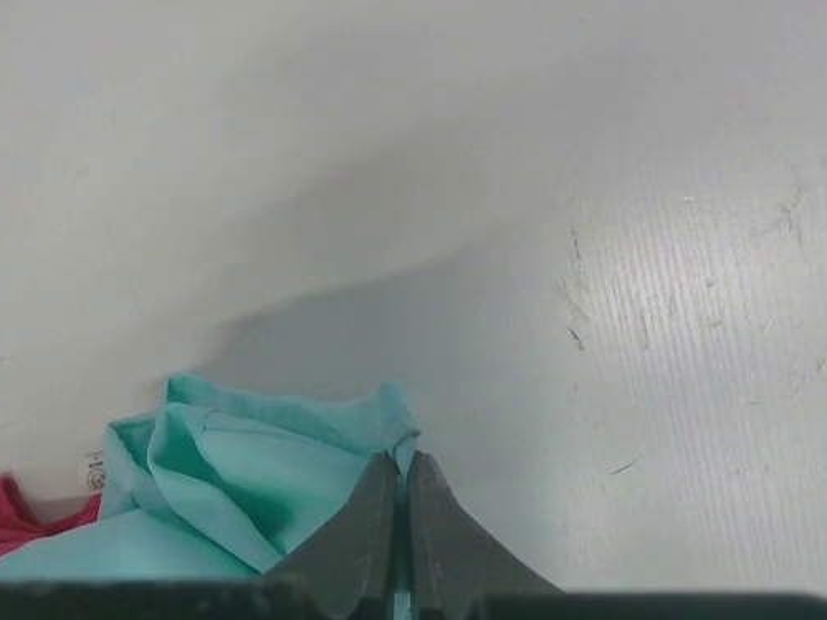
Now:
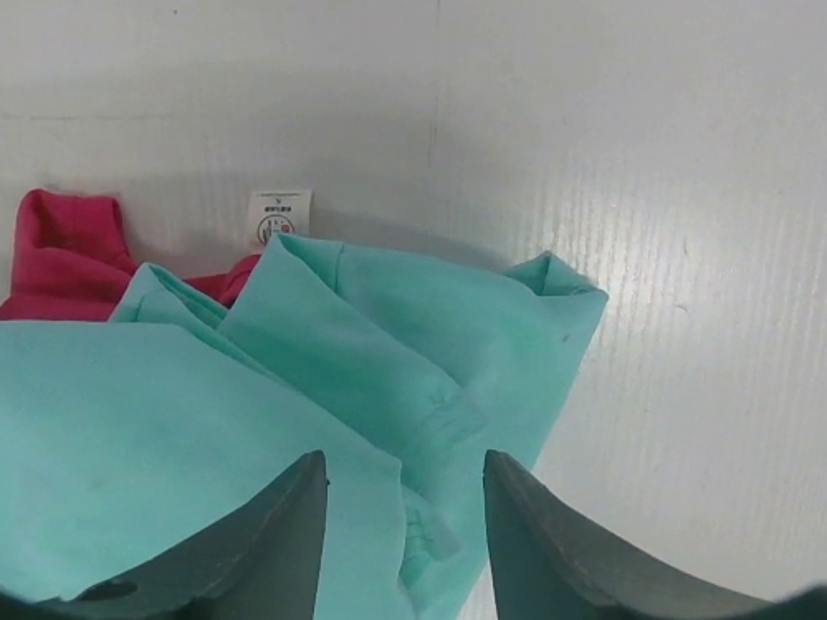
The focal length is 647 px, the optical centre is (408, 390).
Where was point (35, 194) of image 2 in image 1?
out of view
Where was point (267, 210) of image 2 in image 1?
[89, 467]
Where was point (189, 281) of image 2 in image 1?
[64, 518]
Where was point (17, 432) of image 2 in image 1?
out of view
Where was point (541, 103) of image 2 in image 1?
[226, 354]
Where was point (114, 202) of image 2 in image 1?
[5, 479]
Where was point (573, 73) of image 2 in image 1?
[238, 330]
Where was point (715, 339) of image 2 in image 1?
hidden
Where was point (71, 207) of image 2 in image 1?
out of view
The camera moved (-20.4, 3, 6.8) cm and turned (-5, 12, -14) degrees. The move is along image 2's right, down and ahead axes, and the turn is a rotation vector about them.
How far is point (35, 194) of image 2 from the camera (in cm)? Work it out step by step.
In image 1: out of view, so can't triangulate
Estimated depth ~ 25.7 cm
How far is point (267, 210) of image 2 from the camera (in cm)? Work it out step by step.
In image 1: (89, 467)
Lens distortion: small
Without the rotation = (89, 467) rotated by (5, -12, 14) degrees = (-104, 309)
Parallax in x = -104 - 267 = -371 px
Pixels from centre = -104 - 408 = -512 px
Depth = (focal length * move right - pixels from centre * move ahead) / parallax = (647 * (-20.4) - (-512) * 6.8) / (-371) = (-13198.8 - (-3481.6)) / (-371) = -9717.2 / (-371) = 26.2 cm
